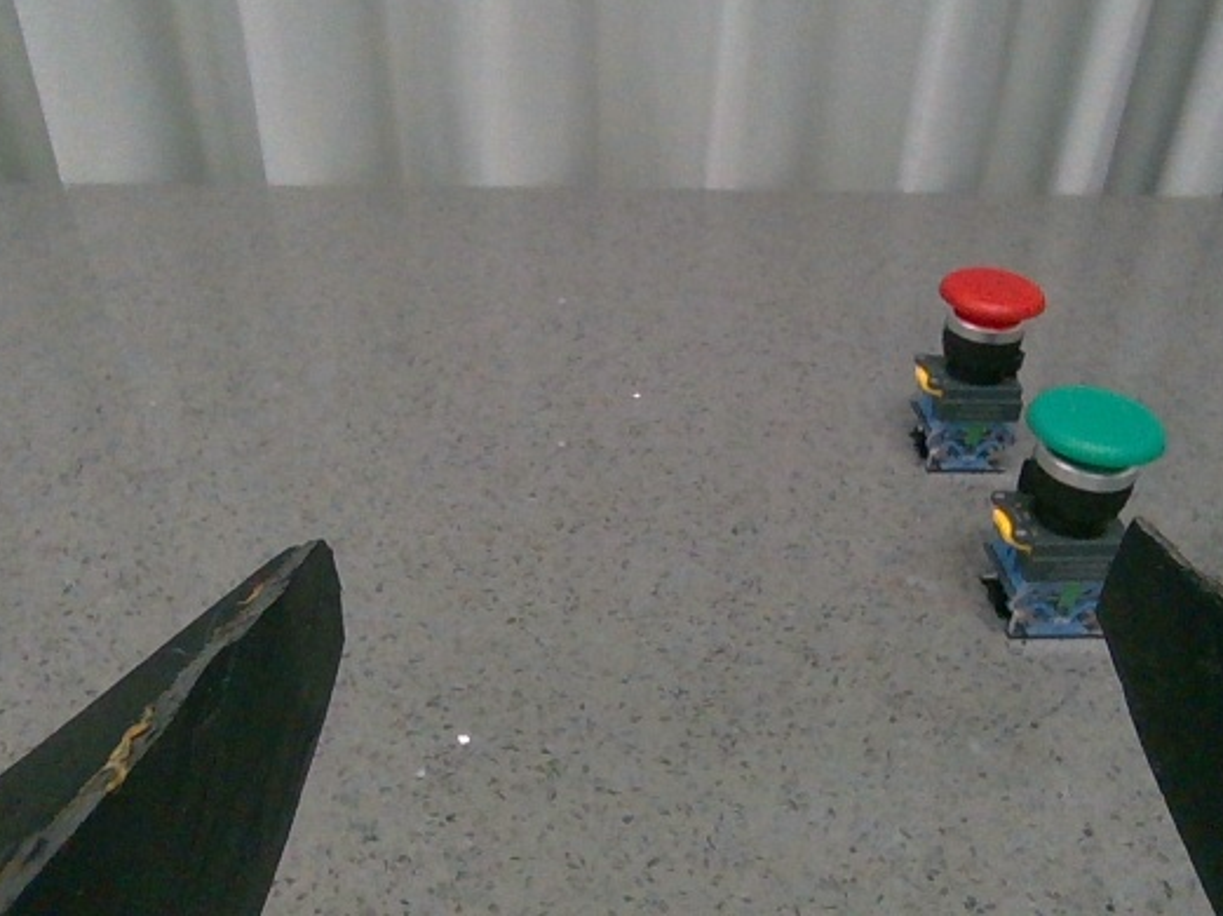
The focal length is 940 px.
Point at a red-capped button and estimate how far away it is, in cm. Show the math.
Position in the image: (989, 299)
Edges: (942, 298), (1043, 298)
Size in the image = 1043 - 942 = 101 px
Physical size ≈ 3.6 cm
Distance = focal length * physical size / size in the image = 940 * 3.6 / 101 = 33.5 cm
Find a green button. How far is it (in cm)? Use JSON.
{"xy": [1099, 428], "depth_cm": 27.0}
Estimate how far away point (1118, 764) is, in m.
0.256
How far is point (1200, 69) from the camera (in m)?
0.644
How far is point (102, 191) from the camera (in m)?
0.677
